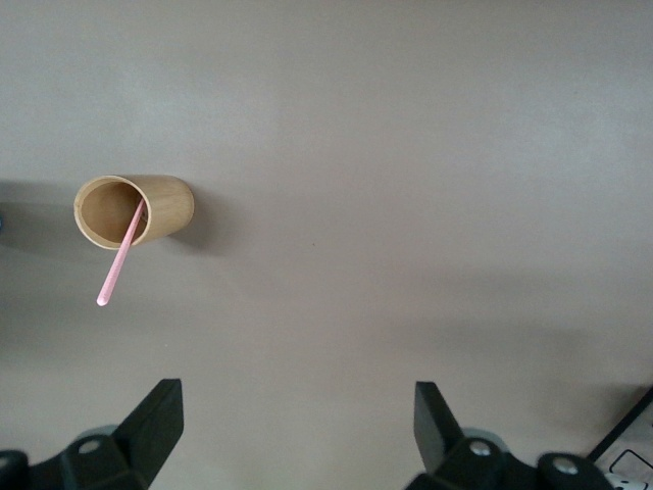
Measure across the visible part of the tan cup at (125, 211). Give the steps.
Real size ≈ 13.9 cm
Opposite edges: (74, 213), (193, 210)
Size in the image = √((193 - 74)² + (213 - 210)²) = 119 px
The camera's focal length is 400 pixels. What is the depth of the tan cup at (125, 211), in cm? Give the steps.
Depth = focal length × real size / size in the image = 400 × 13.9 / 119 = 46.7 cm
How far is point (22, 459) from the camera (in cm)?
11.8
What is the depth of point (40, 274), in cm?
56.1
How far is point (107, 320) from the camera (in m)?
0.571
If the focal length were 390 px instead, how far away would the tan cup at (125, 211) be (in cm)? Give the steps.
Depth = focal length × real size / size in the image = 390 × 13.9 / 119 = 45.6 cm
